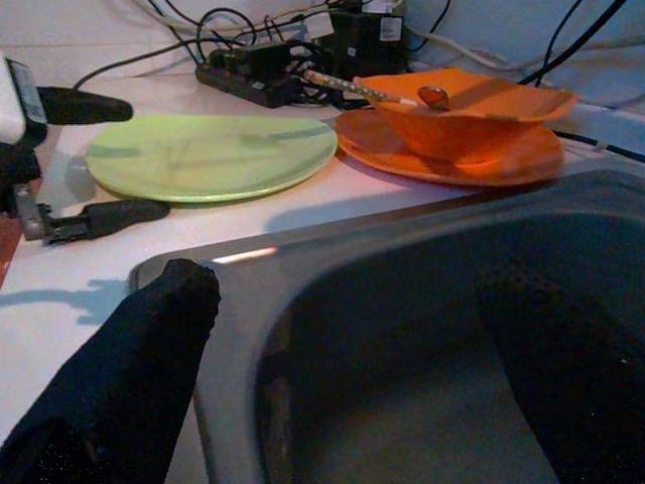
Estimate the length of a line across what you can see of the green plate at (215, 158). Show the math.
Physical span: about 21.3 cm
Endpoints: (87, 156), (327, 161)
Span in pixels = sqrt((327 - 87)^2 + (161 - 156)^2) = 240 px
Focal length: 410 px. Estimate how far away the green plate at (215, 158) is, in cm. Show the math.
Distance = focal length * physical span / span in pixels = 410 * 21.3 / 240 = 36.4 cm
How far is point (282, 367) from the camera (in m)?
0.209
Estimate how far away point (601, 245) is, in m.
0.310
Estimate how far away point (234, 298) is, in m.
0.215
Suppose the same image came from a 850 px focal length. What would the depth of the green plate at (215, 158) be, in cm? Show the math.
Distance = focal length * physical span / span in pixels = 850 * 21.3 / 240 = 75.4 cm
